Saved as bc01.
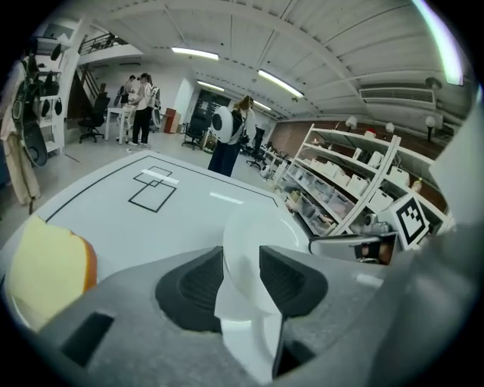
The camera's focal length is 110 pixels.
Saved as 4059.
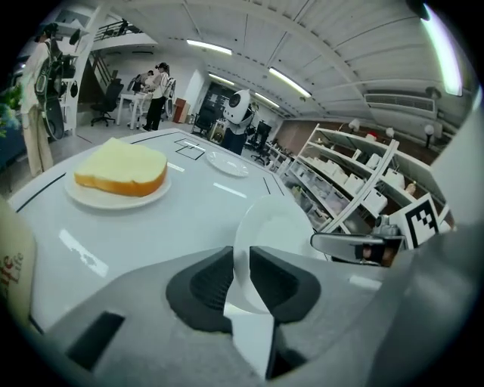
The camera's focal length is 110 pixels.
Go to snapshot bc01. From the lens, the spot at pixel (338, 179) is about 1.52 meters away.
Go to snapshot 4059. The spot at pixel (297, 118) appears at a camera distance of 4.54 meters.
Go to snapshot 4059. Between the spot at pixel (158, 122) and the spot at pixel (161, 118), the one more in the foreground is the spot at pixel (158, 122).
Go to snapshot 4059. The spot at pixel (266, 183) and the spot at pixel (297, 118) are 5.88 meters apart.
